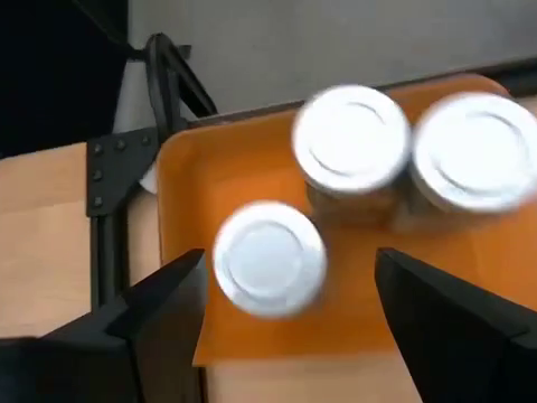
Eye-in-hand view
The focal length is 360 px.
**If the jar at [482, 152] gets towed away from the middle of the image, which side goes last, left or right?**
left

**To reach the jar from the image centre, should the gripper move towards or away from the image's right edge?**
towards

